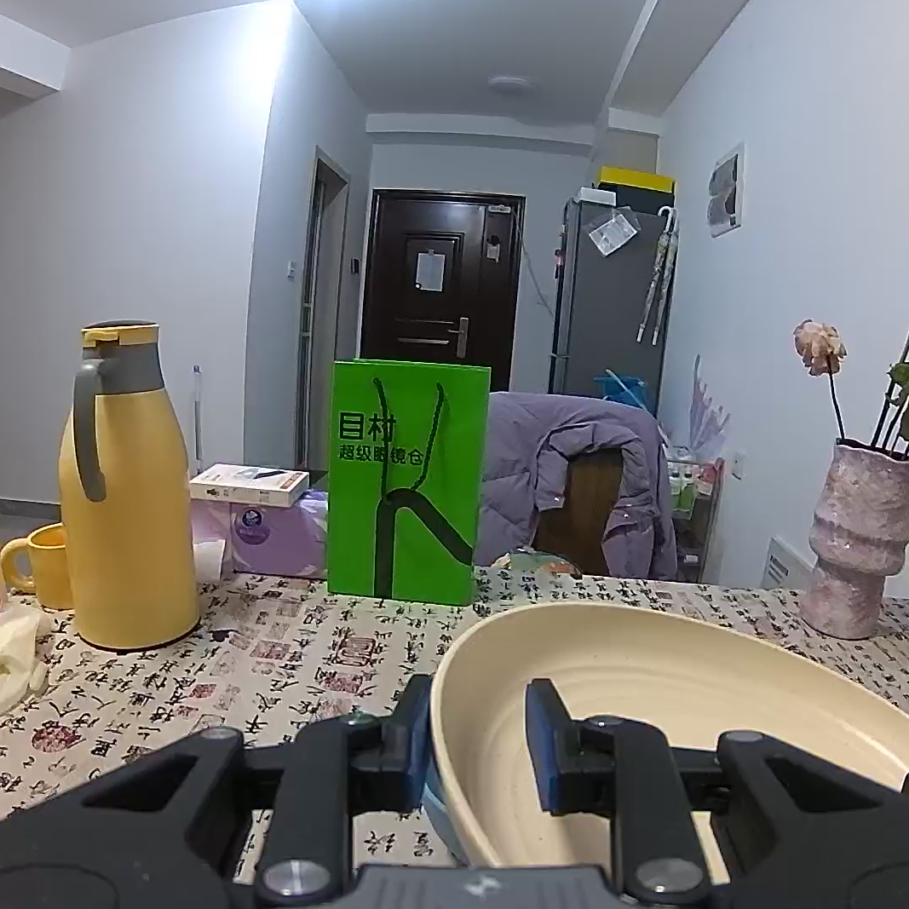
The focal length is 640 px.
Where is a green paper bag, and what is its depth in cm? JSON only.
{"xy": [410, 423], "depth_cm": 70.0}
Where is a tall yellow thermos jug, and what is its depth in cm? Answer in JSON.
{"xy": [121, 466], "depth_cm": 51.5}
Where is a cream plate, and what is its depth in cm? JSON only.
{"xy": [689, 677], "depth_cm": 22.3}
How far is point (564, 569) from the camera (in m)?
1.23
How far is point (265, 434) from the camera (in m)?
3.17
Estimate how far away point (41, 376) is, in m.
2.74
